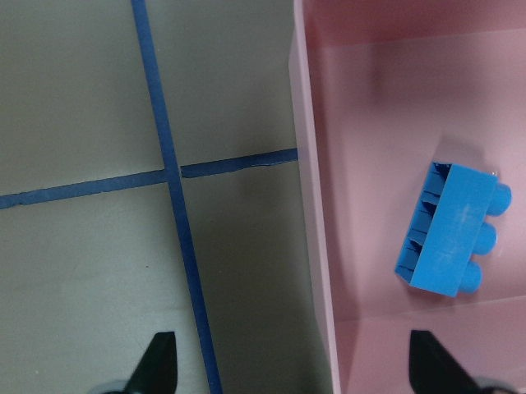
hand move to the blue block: 125 millimeters to the right, 19 millimeters up and 128 millimeters forward
